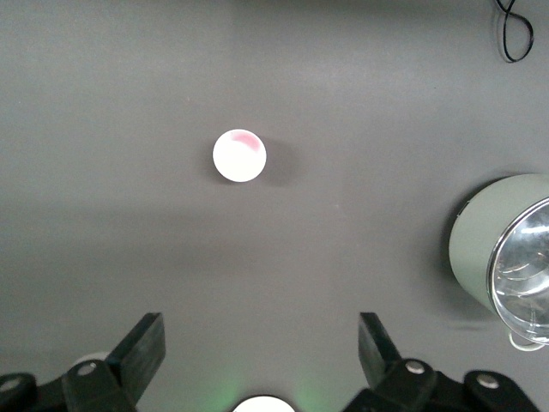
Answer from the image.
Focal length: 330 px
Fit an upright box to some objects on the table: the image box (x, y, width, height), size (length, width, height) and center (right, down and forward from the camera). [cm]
- white round object: [213, 129, 54, 53], [8.0, 7.9, 4.9], [-5.6, -8.4, 54.4] cm

